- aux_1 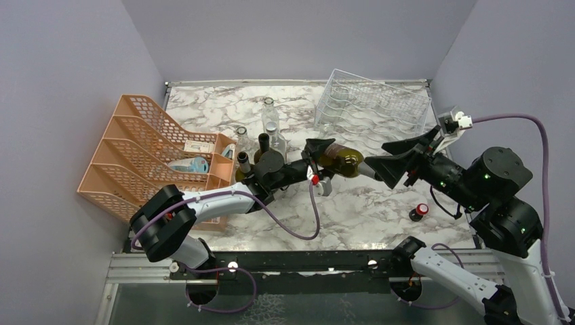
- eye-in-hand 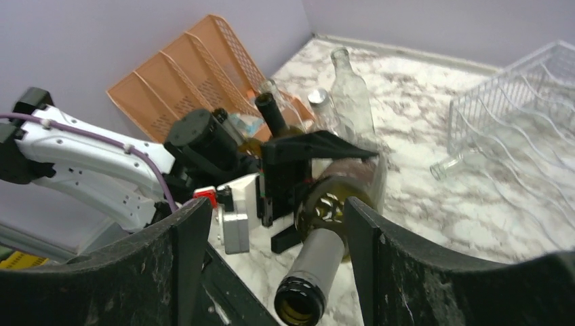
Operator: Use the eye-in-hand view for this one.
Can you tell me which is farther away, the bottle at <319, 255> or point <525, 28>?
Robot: point <525, 28>
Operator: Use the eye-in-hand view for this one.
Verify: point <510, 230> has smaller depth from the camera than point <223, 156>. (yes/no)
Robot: no
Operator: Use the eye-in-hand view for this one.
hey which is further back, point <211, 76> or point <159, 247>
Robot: point <211, 76>
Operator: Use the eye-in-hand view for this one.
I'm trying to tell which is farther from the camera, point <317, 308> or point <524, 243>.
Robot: point <524, 243>
